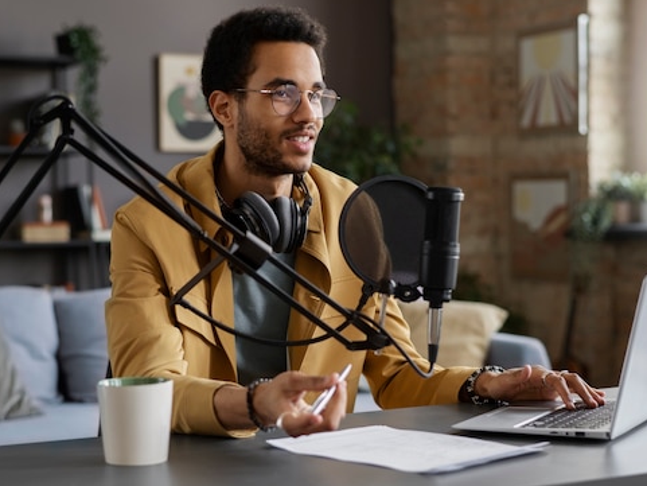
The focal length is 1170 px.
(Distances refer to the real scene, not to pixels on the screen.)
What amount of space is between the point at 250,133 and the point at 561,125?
393 cm

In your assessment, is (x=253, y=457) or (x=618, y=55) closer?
(x=253, y=457)

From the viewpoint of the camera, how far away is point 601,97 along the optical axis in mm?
5558

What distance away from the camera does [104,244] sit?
5.78 m

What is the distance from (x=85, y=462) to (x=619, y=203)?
4.38 m

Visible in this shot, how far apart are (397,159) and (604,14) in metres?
1.35

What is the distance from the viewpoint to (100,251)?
19.2ft

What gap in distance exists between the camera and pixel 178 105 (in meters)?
6.06

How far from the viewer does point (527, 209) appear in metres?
5.92

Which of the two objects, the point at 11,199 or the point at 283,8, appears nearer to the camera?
the point at 283,8

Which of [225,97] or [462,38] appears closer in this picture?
[225,97]

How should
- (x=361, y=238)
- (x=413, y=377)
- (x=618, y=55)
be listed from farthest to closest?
(x=618, y=55), (x=413, y=377), (x=361, y=238)

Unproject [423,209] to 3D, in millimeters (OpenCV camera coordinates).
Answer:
(112, -38, 1311)

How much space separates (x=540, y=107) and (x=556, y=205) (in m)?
0.51

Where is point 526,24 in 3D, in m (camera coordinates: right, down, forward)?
(1.03, -1.11, 5.95)

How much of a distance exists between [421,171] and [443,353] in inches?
86.9

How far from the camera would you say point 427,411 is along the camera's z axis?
5.68ft

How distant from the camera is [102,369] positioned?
424 cm

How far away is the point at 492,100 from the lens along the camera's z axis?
20.4 ft

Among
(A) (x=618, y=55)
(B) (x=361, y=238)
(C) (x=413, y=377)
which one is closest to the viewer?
(B) (x=361, y=238)

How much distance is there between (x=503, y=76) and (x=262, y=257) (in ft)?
17.0

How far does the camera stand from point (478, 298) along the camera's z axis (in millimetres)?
5880

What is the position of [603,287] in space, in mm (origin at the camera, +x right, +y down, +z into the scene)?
(1327, 211, 5567)
